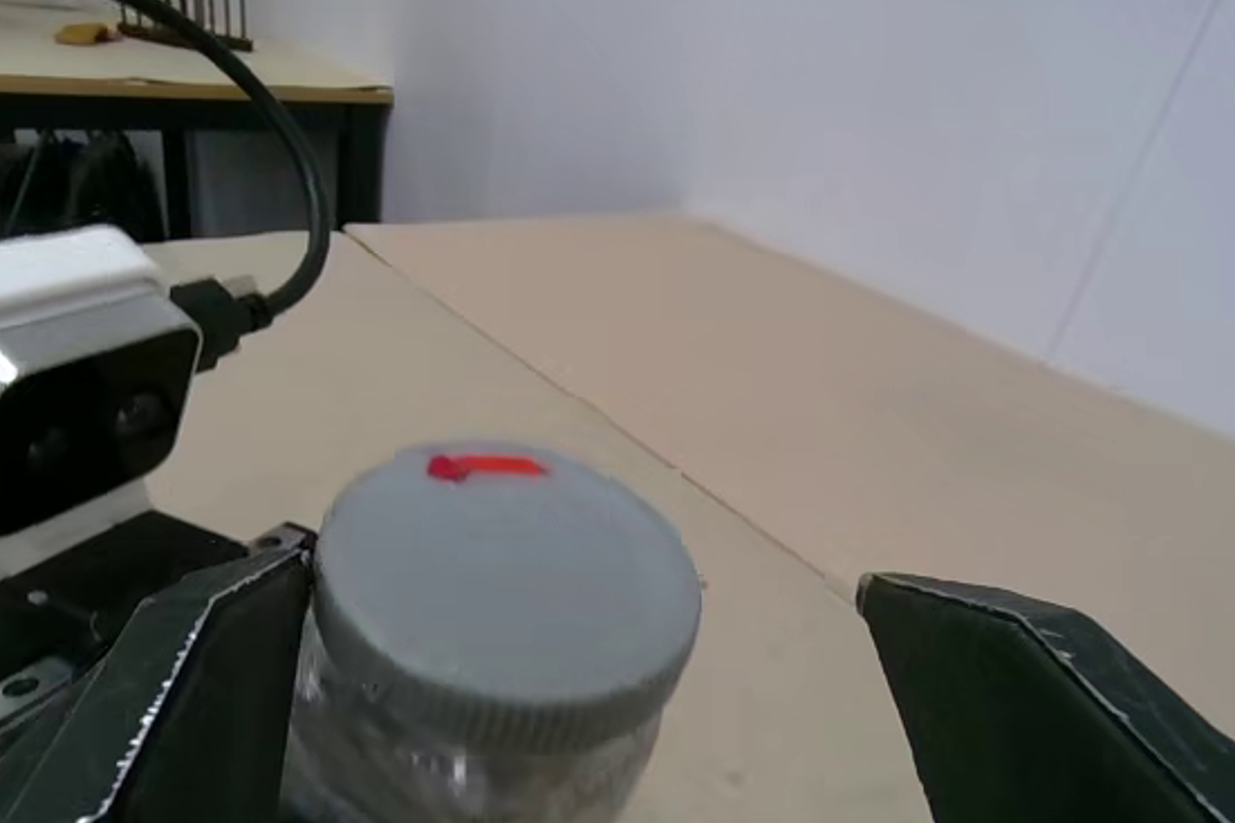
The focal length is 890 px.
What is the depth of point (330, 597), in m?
0.097
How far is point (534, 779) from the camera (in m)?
0.098
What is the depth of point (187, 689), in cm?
6.6
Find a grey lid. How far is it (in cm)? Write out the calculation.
Position in the image: (516, 611)
Edges: (317, 585), (697, 609)
Span in pixels = √((697 - 317)² + (609 - 585)²) = 381 px
Real span ≈ 4.5 cm
Depth = focal length × real span / span in pixels = 890 × 4.5 / 381 = 10.5 cm
